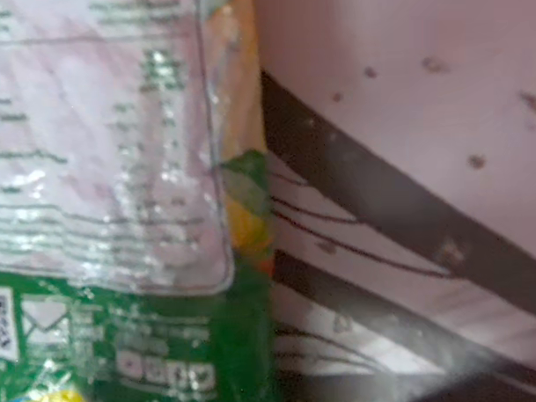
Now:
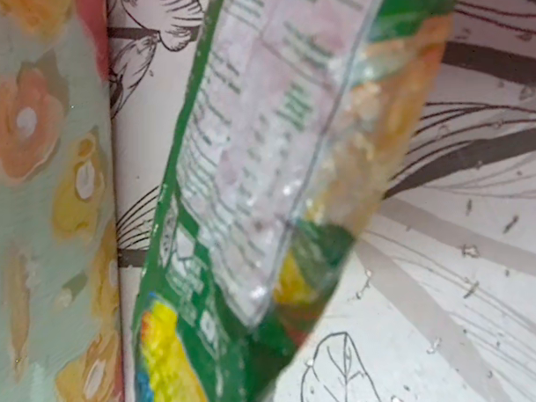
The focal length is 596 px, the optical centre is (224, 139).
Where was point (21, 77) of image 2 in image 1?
out of view
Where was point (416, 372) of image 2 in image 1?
out of view
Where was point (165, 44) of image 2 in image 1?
out of view
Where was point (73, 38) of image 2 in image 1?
out of view
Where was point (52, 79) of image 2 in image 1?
out of view
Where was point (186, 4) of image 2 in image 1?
out of view
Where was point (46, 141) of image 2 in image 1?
out of view
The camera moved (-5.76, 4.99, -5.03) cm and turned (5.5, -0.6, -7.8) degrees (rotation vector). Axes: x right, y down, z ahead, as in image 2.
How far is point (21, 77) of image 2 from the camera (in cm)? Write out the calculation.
In image 1: out of view, so can't triangulate
Depth by eye ~ 19.0 cm
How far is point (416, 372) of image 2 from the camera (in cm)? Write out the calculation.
In image 1: out of view, so can't triangulate
Depth by eye ~ 16.9 cm
